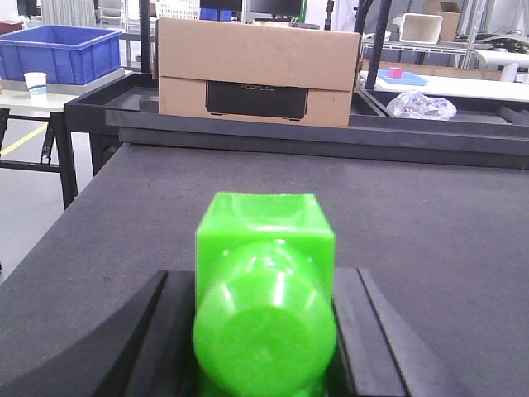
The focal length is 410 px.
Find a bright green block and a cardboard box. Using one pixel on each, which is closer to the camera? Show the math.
Bright green block: pixel (264, 273), depth ≈ 8.0 cm
Cardboard box: pixel (255, 74), depth ≈ 94.3 cm
Comparison: 8.0 < 94.3
Closer to the camera: bright green block
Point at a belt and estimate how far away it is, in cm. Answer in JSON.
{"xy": [430, 241], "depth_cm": 68.9}
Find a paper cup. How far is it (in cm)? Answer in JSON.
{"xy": [34, 82], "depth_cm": 140.6}
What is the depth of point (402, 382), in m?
0.07
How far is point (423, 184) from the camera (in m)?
0.90
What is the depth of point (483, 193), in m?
0.88
